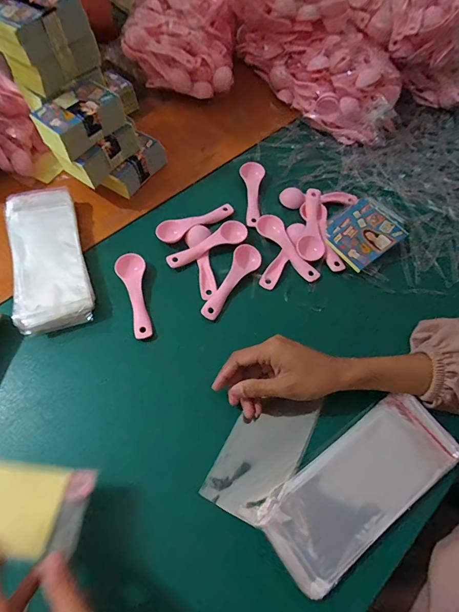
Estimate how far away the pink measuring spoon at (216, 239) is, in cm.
46.7
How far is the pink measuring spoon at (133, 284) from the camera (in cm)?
43.5
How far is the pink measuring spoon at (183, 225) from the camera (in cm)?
49.0
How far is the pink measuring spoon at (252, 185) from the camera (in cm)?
51.2
